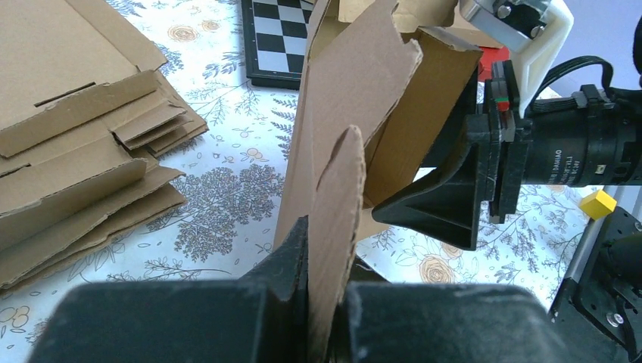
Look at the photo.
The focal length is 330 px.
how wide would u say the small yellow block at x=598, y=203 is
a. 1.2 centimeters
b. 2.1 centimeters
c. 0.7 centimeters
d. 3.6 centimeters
d

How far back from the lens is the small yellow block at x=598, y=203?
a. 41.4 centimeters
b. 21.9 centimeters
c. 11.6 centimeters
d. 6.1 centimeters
a

